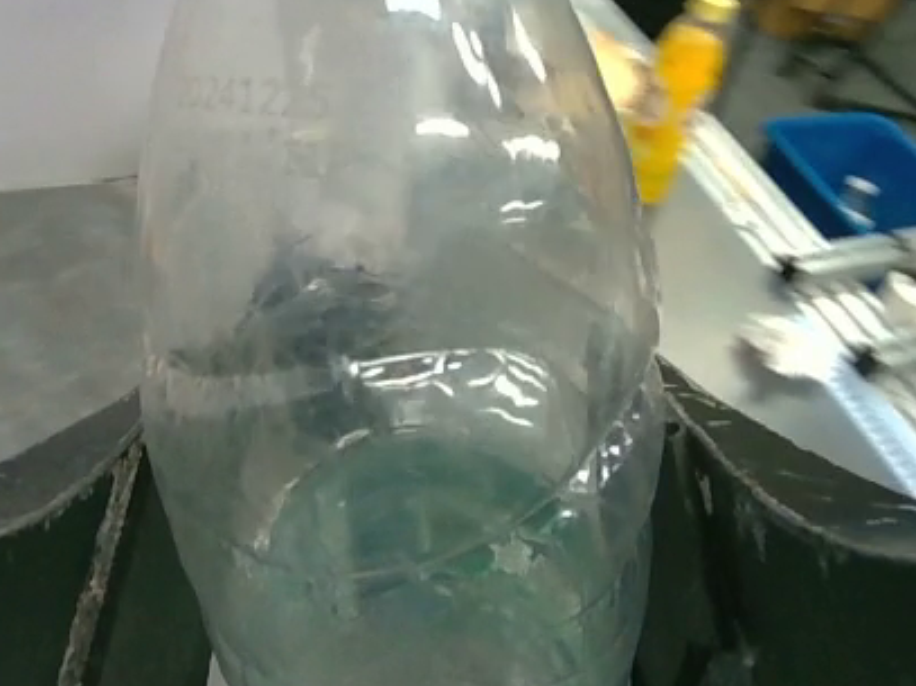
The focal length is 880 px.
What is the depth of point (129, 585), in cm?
7.9
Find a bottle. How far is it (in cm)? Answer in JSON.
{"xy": [403, 390], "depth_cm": 7.7}
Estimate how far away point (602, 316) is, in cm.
8.6
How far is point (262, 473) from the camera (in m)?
0.080
